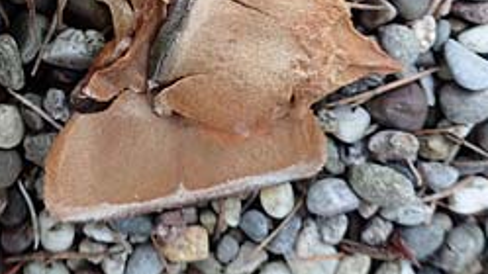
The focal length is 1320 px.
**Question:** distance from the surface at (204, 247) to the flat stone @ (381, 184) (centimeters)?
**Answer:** 3.9 centimeters

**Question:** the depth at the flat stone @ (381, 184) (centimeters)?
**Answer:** 27.7 centimeters

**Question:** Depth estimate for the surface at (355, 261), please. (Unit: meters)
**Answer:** 0.283 meters

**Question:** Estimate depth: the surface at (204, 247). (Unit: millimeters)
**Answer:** 275 millimeters

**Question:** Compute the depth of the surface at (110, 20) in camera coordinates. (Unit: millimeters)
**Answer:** 269 millimeters

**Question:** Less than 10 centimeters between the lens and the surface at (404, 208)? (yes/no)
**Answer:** No

